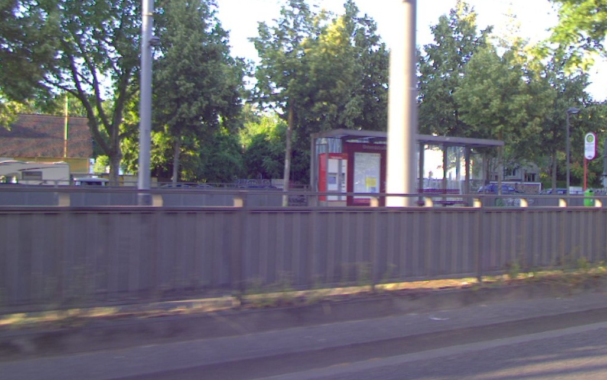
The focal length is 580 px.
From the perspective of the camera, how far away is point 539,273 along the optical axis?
677 cm

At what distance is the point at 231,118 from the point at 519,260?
950 inches

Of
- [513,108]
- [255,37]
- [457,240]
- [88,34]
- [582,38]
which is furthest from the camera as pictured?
[88,34]

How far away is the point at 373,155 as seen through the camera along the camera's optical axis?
2089 cm

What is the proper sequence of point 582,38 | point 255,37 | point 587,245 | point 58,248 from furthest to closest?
point 255,37, point 582,38, point 587,245, point 58,248

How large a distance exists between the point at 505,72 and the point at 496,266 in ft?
57.1

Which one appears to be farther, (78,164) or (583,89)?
(78,164)

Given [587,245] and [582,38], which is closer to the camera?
[587,245]

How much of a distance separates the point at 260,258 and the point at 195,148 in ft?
145

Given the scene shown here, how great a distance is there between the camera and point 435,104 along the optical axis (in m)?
35.4

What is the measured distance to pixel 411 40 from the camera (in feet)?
21.4

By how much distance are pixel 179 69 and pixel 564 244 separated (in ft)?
76.3

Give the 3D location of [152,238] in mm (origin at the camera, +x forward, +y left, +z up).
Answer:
(4615, 1197, -371)

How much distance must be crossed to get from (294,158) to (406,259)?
1985 inches

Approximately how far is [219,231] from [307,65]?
50.8 ft

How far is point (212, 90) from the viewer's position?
28137 mm

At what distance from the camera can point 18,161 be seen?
41685mm

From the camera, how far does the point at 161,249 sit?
4.68 m

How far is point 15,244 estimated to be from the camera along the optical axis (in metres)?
4.15

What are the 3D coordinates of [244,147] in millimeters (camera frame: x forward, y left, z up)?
(57714, 5900, 4068)

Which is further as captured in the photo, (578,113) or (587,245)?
(578,113)

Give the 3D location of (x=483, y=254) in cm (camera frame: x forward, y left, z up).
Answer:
(650, -200, -69)

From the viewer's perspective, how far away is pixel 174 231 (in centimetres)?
473
